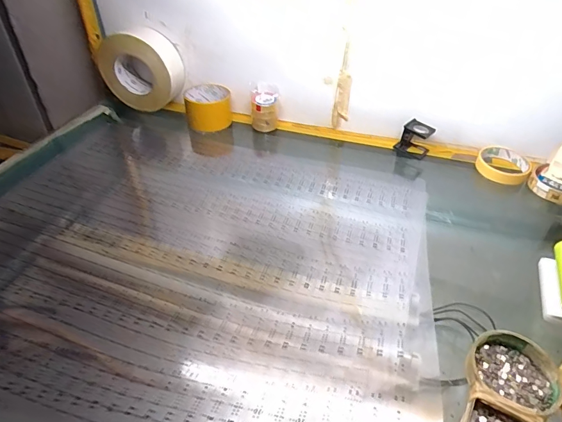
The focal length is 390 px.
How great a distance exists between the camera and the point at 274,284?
1.527 ft

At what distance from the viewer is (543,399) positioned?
355mm

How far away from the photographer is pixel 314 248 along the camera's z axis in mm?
509

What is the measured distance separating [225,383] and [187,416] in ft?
0.132

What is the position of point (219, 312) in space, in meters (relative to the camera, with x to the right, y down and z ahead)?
(-0.066, 0.111, 0.433)

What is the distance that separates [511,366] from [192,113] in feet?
2.004

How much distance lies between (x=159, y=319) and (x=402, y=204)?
372mm

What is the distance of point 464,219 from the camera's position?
815 mm

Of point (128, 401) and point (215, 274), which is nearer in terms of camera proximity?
point (128, 401)

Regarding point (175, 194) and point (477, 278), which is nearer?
point (175, 194)

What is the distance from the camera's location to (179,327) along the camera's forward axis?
0.421 meters

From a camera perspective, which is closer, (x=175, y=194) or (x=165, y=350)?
(x=165, y=350)

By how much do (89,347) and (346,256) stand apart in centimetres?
30.3

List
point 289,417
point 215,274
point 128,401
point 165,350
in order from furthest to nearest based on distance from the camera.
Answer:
point 215,274 > point 165,350 > point 128,401 > point 289,417

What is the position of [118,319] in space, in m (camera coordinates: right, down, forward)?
(-0.173, 0.116, 0.432)

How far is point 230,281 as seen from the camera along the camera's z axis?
0.470 metres

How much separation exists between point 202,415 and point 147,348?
0.116m

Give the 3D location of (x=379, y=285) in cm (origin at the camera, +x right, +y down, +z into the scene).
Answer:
(11.6, 8.7, 45.0)

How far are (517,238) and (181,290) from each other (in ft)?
2.193

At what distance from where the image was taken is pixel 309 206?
0.572 meters

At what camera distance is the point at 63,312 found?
448mm

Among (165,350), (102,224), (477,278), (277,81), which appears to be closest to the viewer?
(165,350)

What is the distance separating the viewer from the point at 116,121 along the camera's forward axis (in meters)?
0.857
